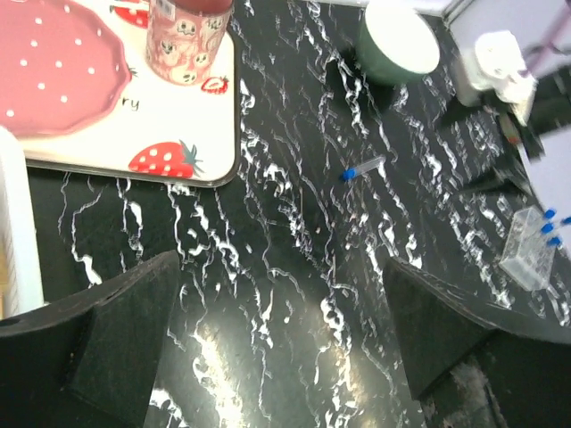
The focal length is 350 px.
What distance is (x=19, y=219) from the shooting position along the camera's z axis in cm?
24.8

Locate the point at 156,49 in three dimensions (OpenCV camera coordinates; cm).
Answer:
(-15.4, -19.9, 40.8)

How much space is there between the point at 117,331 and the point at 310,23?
642mm

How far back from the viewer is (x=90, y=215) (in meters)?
0.363

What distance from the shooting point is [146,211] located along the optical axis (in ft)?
1.274

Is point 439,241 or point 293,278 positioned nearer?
point 293,278

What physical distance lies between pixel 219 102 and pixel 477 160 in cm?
50.9

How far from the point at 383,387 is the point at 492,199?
16.82 inches

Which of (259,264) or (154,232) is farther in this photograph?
(259,264)

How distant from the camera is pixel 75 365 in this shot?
74mm

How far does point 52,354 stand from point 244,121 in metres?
0.446

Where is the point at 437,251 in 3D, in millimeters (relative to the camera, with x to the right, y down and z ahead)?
(239, 55, 550)

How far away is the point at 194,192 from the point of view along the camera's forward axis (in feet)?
1.375

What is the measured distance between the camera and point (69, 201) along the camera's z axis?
14.14 inches

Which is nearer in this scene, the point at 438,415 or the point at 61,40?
the point at 438,415

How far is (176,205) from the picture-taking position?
404 mm

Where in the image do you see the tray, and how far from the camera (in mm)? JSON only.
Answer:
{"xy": [219, 116], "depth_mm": 460}

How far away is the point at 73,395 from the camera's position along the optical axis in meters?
0.074
